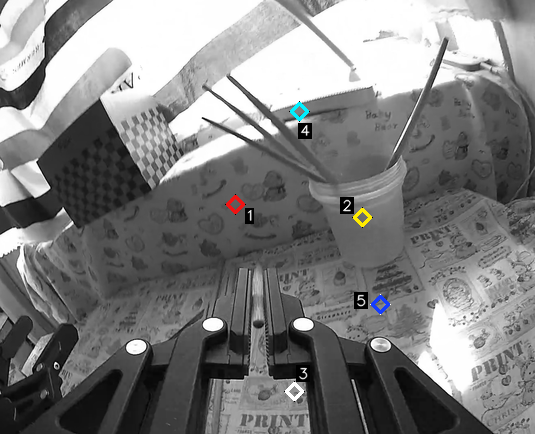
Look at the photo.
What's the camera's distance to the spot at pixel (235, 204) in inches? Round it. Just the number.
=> 12
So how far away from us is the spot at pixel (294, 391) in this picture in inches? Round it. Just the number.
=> 6
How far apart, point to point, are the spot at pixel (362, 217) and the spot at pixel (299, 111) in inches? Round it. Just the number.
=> 6
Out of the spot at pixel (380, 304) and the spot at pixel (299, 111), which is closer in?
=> spot at pixel (380, 304)
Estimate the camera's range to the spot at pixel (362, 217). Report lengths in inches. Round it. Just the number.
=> 8
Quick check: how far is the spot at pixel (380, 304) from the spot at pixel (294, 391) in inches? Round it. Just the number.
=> 4
